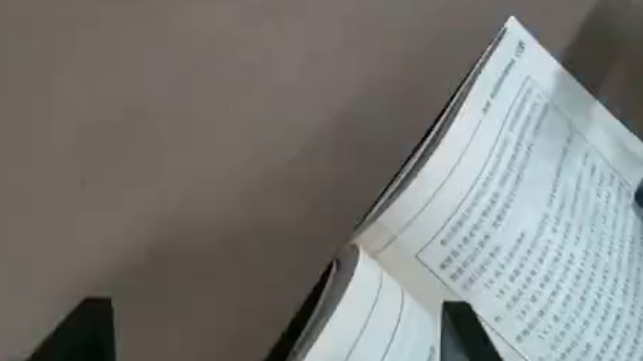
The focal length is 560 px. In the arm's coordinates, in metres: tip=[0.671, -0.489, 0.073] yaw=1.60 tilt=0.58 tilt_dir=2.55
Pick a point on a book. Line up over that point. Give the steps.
Book: pixel (512, 217)
Where the gripper would land: (226, 312)
Offset right in the picture ≈ 0.127 m
Offset up in the picture ≈ 0.041 m
Picture right, in the arm's axes = (cos(yaw), sin(yaw)) = (cos(1.60), sin(1.60)) = (-0.029, 1.000)
Picture up, in the arm's axes = (-sin(yaw), cos(yaw)) = (-1.000, -0.029)
Move = offset right × picture right + offset up × picture up = 0.127 × (-0.029, 1.000) + 0.041 × (-1.000, -0.029) = (-0.045, 0.126) m
Goal = tip + move = (0.671, -0.489) + (-0.045, 0.126) = (0.626, -0.363) m
Distance to move = √((-0.045)² + 0.126²) = 0.134 m
Lined up before moving (within 0.02 m)? 0.134 ≥ 0.02, so no
